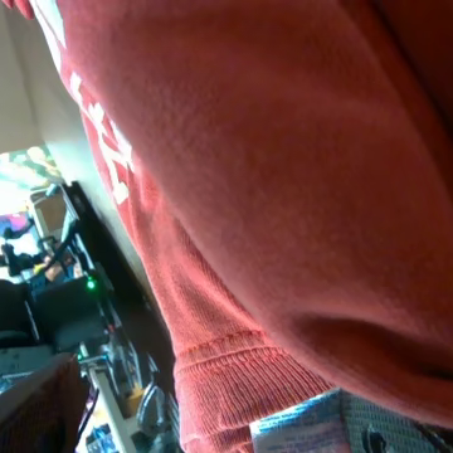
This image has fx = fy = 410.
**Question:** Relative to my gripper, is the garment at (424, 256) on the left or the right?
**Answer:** I'm going with right.

